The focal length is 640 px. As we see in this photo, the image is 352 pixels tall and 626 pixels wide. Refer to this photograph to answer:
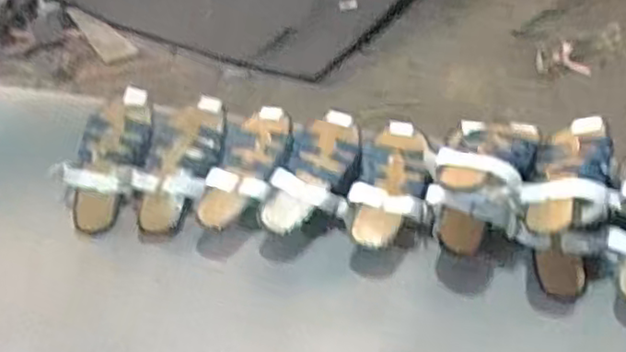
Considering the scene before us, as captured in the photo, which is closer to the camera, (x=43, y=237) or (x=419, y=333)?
(x=419, y=333)

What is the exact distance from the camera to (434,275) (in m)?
0.796

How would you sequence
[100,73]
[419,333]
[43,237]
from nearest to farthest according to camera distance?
[419,333]
[43,237]
[100,73]

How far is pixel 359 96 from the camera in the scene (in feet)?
3.633

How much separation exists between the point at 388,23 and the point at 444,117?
27.0 cm

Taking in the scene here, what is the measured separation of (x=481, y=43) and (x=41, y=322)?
34.33 inches

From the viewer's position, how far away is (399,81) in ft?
3.723

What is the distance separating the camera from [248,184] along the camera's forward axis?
873mm

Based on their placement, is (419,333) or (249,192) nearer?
(419,333)

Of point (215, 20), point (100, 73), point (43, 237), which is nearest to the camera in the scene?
point (43, 237)

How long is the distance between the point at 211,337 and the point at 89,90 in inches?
24.22

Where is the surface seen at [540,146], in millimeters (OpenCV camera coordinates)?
(301, -40, 851)

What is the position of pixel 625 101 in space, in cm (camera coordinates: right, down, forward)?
(50.9, -12.1, 105.0)

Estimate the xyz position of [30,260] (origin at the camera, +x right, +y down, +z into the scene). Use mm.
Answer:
(-387, 116, 883)

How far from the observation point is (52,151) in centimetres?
95.1

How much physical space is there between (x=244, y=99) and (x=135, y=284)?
1.278ft

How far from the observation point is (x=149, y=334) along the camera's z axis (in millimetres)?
776

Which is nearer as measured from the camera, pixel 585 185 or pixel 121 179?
pixel 585 185

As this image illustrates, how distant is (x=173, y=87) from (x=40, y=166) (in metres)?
0.286

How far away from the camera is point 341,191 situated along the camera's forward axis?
34.12 inches

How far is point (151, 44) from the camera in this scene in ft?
4.332

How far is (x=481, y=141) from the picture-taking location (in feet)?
2.667

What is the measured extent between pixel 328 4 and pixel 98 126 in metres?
0.542
